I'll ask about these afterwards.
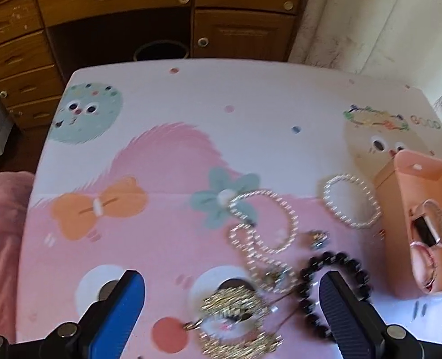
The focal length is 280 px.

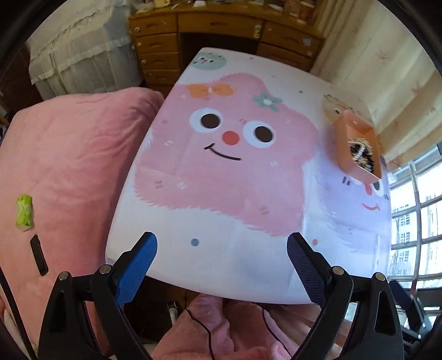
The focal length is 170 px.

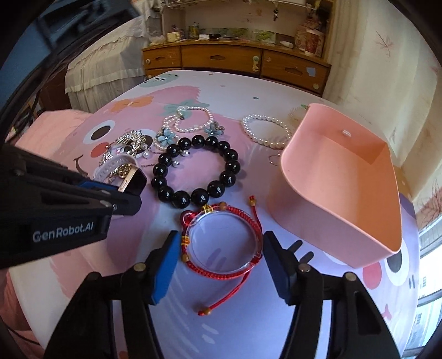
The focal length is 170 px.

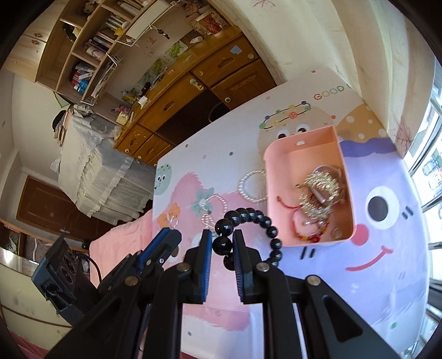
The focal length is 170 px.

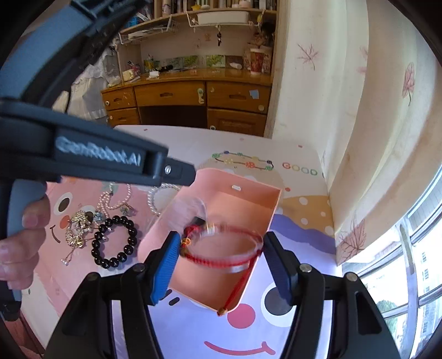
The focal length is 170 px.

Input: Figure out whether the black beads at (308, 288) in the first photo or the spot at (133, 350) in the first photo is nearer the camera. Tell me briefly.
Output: The spot at (133, 350) in the first photo is closer.
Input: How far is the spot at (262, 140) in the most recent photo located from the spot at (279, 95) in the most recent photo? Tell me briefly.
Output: My estimate is 13.1 cm.
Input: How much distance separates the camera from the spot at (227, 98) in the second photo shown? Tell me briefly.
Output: Its depth is about 35.5 cm.
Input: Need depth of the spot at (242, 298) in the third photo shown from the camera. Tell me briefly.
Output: About 10.0 cm.
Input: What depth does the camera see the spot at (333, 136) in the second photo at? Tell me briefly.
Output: 34.5 cm, roughly.
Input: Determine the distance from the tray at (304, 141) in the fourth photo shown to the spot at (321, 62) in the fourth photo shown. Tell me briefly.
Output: roughly 27.3 cm
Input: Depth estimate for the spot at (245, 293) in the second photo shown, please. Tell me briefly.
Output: Somewhere near 23.7 cm.
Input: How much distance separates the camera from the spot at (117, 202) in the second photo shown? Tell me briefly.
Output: Approximately 43.9 cm.
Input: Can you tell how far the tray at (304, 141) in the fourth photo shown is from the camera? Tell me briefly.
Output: Maybe 26.1 cm.
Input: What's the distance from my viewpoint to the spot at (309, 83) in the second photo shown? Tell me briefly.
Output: Roughly 40.9 cm.
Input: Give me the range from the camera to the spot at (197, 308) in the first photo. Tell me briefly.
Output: Looks like 23.0 cm.
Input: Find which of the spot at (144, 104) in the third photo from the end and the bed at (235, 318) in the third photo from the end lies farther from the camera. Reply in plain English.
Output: the spot at (144, 104) in the third photo from the end
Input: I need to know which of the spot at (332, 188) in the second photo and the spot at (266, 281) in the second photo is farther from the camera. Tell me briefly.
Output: It's the spot at (332, 188) in the second photo.
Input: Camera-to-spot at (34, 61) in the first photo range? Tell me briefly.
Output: Approximately 76.6 cm.
